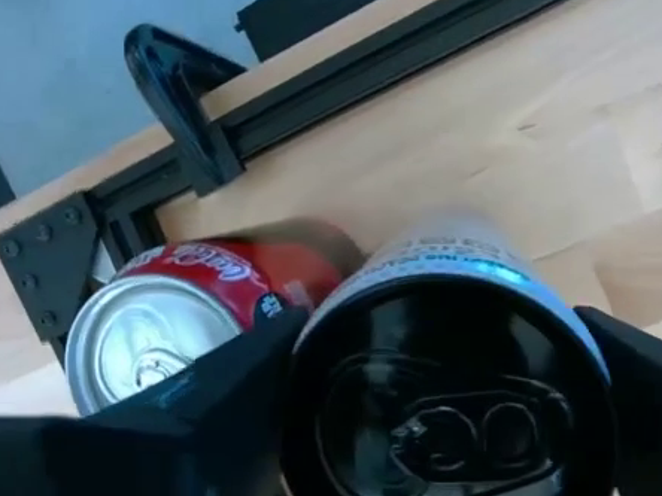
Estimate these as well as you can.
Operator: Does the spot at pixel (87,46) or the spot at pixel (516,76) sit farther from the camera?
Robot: The spot at pixel (87,46).
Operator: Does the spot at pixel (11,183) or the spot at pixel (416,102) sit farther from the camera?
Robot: The spot at pixel (11,183).
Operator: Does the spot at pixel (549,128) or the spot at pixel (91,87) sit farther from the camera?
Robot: The spot at pixel (91,87).
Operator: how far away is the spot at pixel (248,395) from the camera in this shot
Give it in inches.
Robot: Approximately 3.0 inches.
